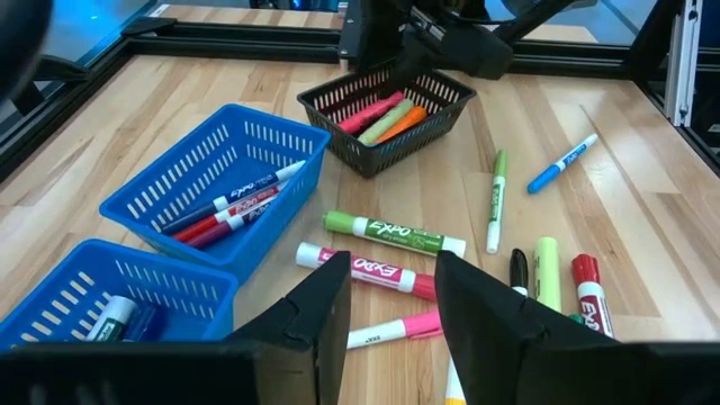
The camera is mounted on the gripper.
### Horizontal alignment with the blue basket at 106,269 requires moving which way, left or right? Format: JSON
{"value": "left"}

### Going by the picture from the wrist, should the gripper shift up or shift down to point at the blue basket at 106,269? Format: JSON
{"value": "down"}

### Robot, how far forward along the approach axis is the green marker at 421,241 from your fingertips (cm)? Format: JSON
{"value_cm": 17.3}

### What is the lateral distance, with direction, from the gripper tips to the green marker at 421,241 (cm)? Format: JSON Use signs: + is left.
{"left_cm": -3.7}

